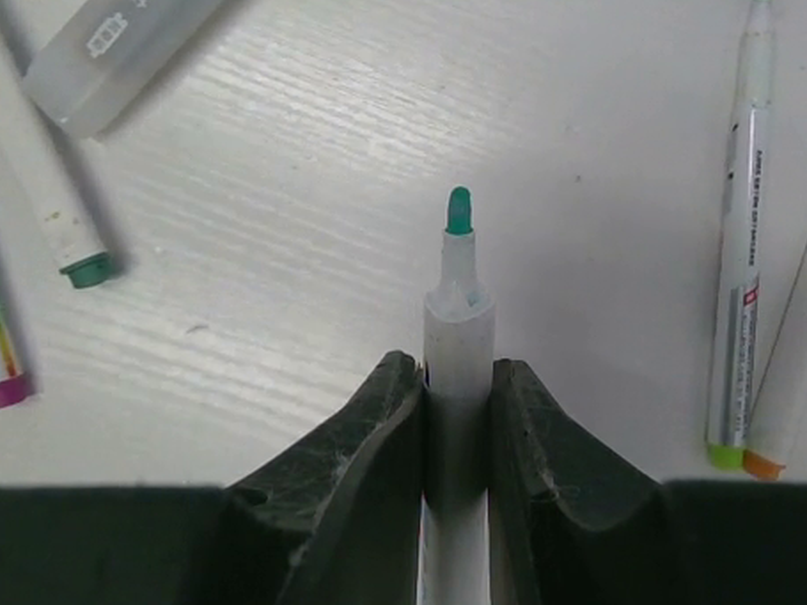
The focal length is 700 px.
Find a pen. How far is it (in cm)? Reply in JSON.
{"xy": [735, 323], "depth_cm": 19.4}
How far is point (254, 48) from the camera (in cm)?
18.8
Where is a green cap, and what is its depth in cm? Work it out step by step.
Location: (89, 272)
Edge pixels: (72, 280), (113, 263)
Size in the image = sqrt((113 - 72)^2 + (280 - 263)^2) = 44 px
Physical size ≈ 1.1 cm
Distance = focal length * physical size / size in the image = 700 * 1.1 / 44 = 17.5 cm
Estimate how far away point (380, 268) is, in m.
0.196
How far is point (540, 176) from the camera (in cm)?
19.3
